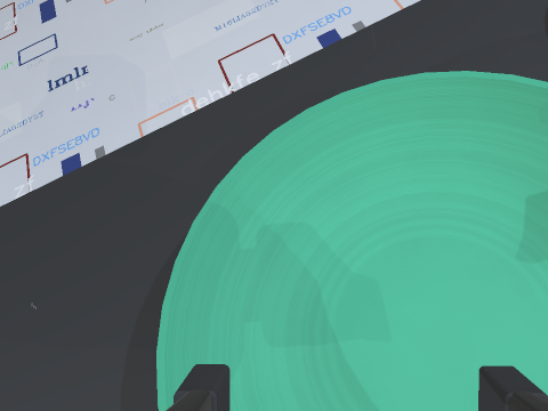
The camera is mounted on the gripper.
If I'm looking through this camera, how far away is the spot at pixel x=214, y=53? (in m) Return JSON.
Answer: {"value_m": 0.293}
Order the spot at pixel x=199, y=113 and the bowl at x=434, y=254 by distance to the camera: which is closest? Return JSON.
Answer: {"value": "bowl at x=434, y=254"}
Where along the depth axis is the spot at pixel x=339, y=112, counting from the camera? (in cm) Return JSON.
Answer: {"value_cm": 19.3}
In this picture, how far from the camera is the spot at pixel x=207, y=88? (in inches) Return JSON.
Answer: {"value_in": 11.0}
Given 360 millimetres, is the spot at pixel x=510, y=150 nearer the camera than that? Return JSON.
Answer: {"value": true}
